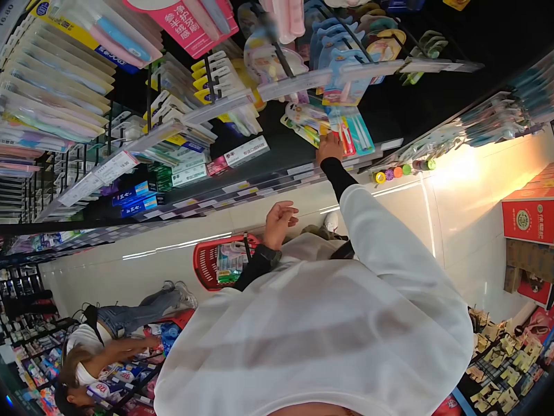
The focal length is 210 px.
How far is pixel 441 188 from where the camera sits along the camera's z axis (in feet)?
4.882

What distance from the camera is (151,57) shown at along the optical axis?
20.4cm

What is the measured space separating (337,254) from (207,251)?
1055 mm

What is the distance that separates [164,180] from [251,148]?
35.6 cm

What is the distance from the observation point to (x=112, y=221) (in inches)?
31.97

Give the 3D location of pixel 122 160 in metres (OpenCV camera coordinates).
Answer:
(-0.258, -0.076, 0.281)

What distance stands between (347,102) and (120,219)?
1.008 metres

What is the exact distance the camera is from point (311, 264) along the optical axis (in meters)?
0.415

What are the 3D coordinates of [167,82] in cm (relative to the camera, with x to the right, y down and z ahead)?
(-22.1, -25.2, 33.6)

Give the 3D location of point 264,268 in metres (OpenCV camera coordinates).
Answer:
(-0.029, 0.142, 0.491)

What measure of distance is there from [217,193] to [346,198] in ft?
1.667

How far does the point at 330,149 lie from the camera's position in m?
0.606

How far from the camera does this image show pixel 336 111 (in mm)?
678

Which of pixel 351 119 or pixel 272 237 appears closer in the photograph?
pixel 272 237

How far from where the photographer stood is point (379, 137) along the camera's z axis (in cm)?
66.9

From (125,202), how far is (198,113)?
2.371 ft

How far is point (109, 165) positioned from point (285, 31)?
342 millimetres

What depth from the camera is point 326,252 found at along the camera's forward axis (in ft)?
1.678

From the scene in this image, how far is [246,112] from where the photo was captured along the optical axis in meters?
0.378
